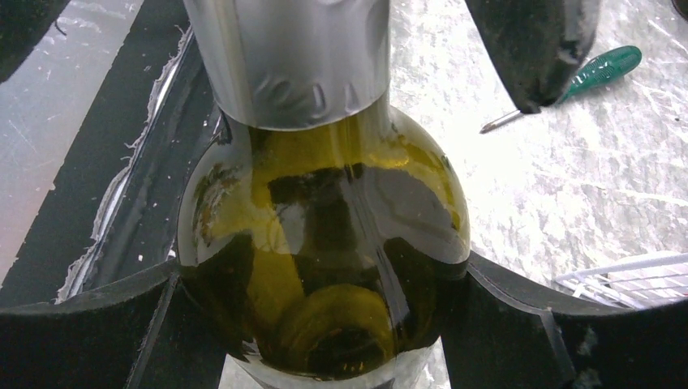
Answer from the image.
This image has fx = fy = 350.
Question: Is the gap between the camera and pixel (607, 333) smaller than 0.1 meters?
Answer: yep

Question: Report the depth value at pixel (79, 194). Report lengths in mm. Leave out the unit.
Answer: 271

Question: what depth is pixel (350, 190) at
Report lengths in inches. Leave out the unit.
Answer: 2.8

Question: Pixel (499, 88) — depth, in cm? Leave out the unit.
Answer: 32.1

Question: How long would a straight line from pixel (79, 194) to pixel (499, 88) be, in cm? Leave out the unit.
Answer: 36.5

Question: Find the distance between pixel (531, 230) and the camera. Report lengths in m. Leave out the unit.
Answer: 0.281

